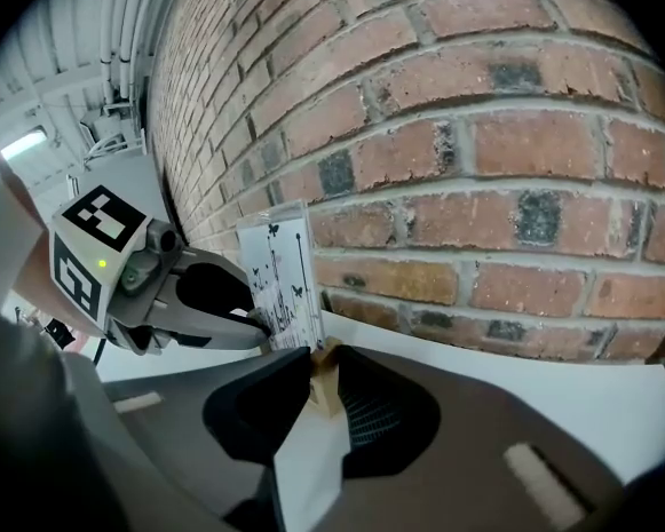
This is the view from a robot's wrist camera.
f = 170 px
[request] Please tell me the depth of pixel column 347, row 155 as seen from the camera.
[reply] ~6.0 in.
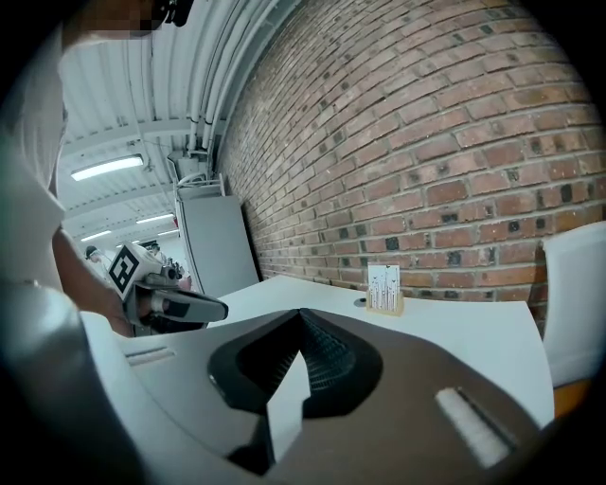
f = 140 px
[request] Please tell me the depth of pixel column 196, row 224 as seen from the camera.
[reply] ~40.7 in.
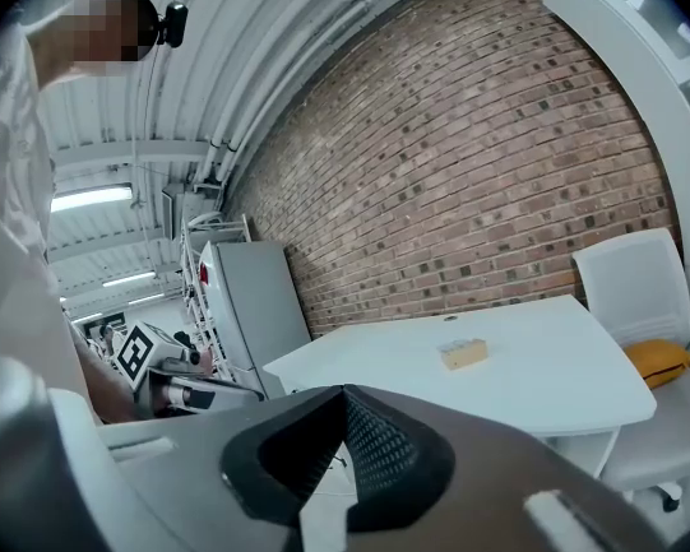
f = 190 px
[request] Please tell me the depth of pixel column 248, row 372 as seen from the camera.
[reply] ~43.4 in.
